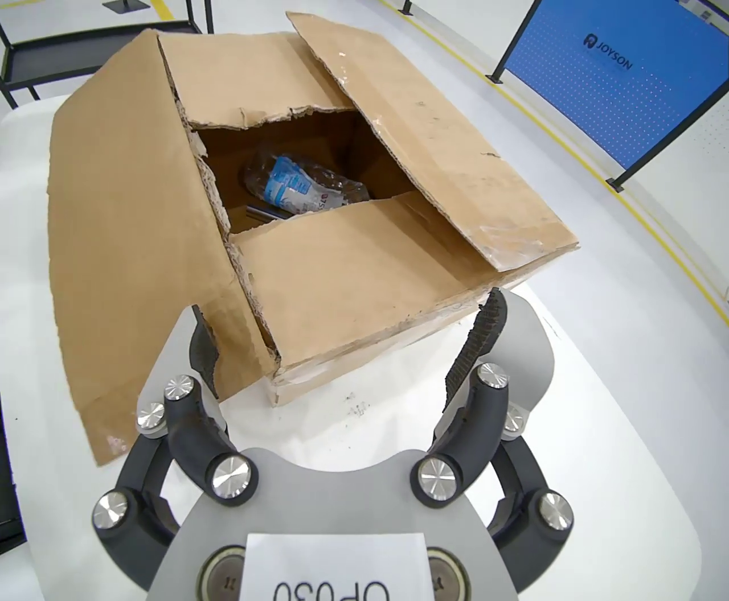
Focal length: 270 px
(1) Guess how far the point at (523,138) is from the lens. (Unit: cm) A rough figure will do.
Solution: 195
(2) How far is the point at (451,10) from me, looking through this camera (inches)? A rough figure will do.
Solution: 95
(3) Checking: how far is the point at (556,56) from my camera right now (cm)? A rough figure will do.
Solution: 193
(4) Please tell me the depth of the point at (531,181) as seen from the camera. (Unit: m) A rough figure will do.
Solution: 1.69
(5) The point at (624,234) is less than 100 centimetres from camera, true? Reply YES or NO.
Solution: NO
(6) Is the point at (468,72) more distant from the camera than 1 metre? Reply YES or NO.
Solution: YES
